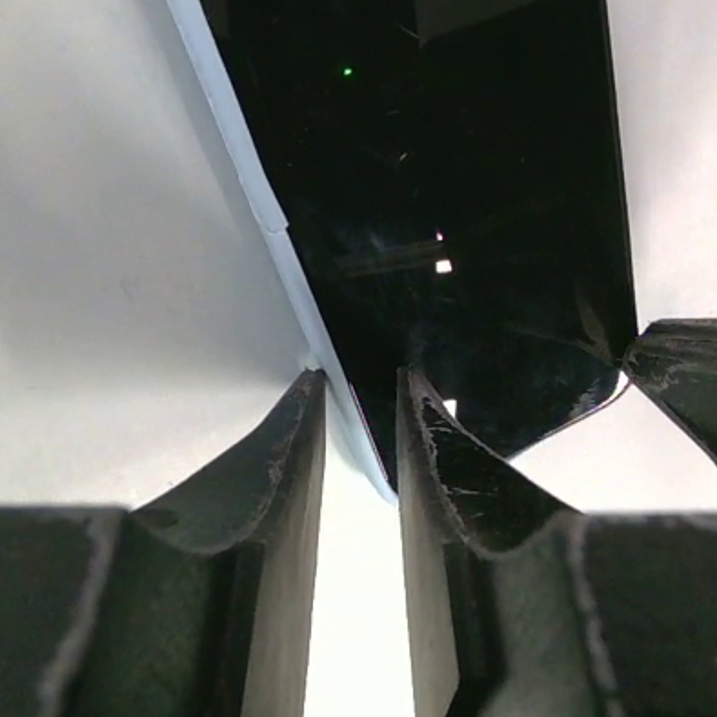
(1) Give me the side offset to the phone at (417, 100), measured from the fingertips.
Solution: right 1.2 cm
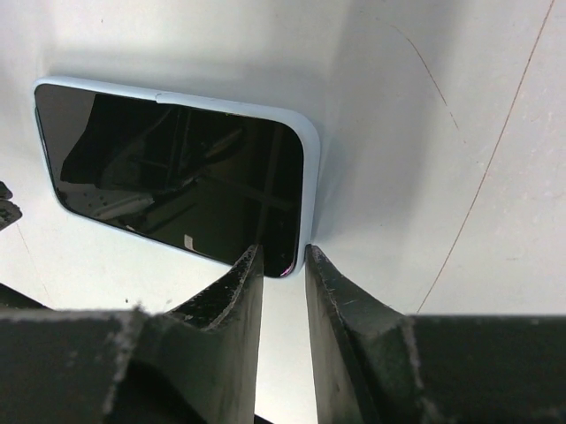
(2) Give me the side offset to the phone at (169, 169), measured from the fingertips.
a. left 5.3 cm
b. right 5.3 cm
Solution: a. left 5.3 cm
